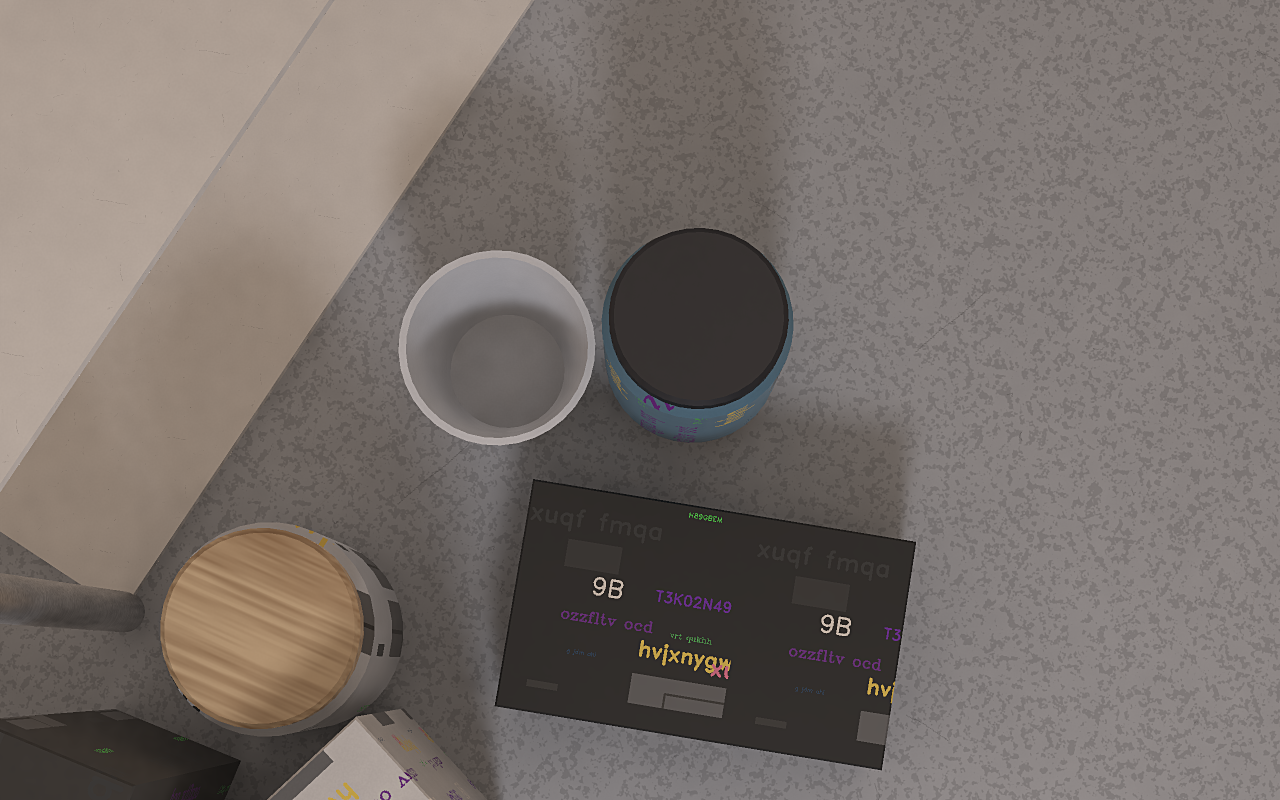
- what is distance of the jar @ x=280, y=630 to the camera
- 89.0 cm
- what is distance of the box @ x=706, y=624 to the camera
- 97.1 cm
- what is distance of the cup @ x=496, y=347 to the camera
- 103.7 cm
- what is distance of the point at x=2, y=300 to the camera
- 75.3 cm
- what is distance of the point at x=828, y=125 to the camera
- 105.3 cm
- what is distance of the point at x=107, y=514 to the camera
- 102.7 cm
